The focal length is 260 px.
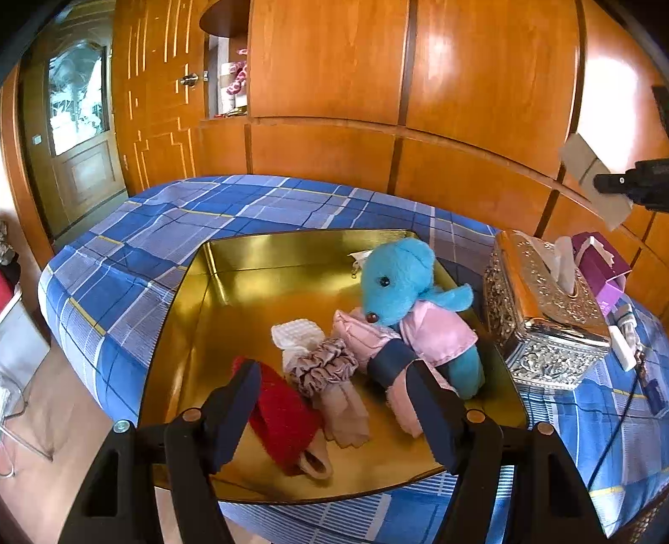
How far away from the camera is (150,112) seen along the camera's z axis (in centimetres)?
97.0

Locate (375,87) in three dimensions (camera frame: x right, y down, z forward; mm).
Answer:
(85, -389, 440)

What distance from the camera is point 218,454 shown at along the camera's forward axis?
0.06 meters

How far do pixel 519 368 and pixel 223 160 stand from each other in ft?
2.63

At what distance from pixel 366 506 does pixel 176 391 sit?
7.10 inches

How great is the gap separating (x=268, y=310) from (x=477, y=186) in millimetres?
496

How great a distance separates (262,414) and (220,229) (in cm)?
34.7

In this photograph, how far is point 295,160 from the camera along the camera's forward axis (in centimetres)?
60.1

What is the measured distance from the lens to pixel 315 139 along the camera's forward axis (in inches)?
21.80

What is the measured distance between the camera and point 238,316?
0.865 ft

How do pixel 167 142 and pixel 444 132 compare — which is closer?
pixel 444 132

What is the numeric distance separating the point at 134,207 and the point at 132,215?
0.07 meters

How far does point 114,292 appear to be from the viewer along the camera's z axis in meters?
0.27

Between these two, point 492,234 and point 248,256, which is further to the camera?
point 492,234

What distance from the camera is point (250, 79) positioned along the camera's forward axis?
493 millimetres

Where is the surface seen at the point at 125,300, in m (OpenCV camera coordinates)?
(-0.281, 0.031, 0.264)

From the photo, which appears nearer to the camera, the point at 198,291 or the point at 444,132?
the point at 198,291

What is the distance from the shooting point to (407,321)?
200 mm

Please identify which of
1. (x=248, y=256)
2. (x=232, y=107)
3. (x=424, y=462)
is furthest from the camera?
(x=232, y=107)

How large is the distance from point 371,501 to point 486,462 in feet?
0.45

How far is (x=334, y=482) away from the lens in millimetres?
141

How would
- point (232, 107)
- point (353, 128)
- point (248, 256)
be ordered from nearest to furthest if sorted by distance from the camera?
point (248, 256), point (353, 128), point (232, 107)

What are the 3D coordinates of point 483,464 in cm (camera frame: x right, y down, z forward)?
(4.0, 5.0, 4.6)
